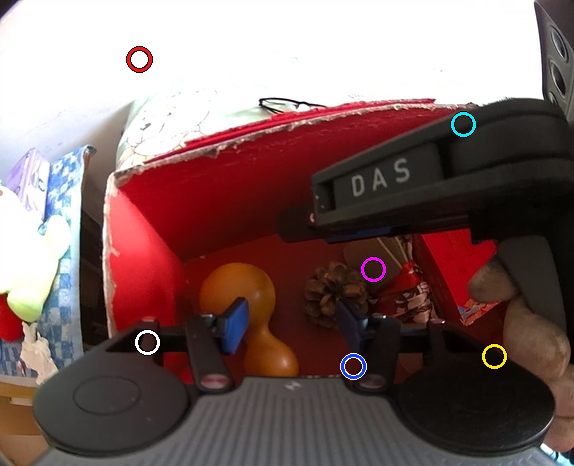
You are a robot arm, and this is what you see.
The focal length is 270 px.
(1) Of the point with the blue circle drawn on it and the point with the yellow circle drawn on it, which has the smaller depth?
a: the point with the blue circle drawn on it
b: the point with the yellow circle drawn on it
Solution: b
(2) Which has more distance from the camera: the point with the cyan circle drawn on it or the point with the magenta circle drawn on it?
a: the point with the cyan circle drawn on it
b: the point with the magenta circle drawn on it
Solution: b
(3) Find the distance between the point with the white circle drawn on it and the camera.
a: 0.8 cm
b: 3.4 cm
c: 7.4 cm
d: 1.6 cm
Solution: c
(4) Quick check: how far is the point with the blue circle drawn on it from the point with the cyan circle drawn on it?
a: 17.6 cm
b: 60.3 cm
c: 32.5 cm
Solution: a
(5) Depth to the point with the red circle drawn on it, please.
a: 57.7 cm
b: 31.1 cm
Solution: b
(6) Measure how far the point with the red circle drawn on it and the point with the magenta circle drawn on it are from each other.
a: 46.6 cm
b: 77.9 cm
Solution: a
